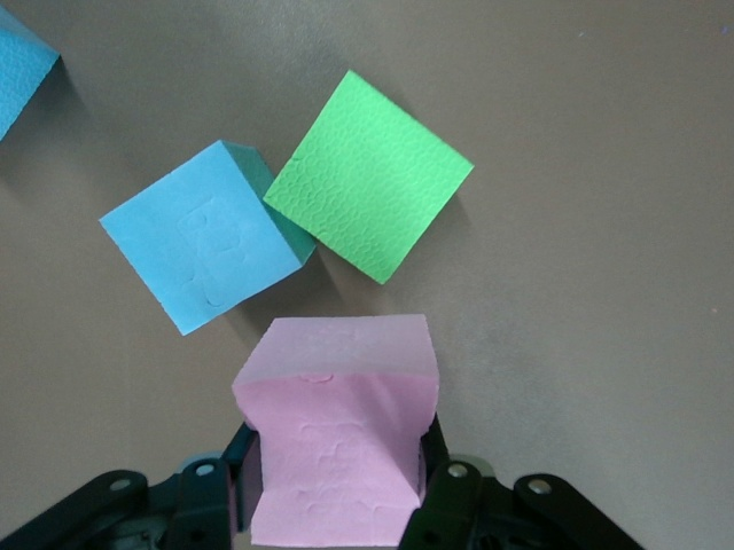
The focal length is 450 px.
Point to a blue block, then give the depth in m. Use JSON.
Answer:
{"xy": [203, 234], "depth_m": 0.181}

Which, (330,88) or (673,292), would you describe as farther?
(673,292)

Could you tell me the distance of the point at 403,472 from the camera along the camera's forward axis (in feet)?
0.446

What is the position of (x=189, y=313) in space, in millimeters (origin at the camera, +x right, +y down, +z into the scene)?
(-77, 14, 188)

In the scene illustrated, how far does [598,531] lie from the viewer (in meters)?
0.092

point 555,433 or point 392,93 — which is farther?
point 555,433

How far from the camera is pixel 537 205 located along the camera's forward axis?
0.237m

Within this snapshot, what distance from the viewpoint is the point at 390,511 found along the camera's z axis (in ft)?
0.456

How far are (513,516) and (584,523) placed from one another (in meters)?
0.016

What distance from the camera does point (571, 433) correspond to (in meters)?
0.269

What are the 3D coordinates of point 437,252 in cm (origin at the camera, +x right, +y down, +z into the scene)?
(3.6, -1.5, 24.3)

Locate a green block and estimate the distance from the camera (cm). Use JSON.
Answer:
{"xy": [371, 172], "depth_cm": 17.3}

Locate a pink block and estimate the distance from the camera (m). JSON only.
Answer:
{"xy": [340, 424], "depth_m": 0.133}

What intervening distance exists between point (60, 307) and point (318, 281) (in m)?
0.147

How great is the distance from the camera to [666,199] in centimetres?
23.7

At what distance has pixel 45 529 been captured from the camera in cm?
9.1

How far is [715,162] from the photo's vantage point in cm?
23.3

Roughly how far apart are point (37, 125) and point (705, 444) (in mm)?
421

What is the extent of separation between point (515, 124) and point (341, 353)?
15.8cm

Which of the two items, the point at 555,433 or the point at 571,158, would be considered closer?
the point at 571,158
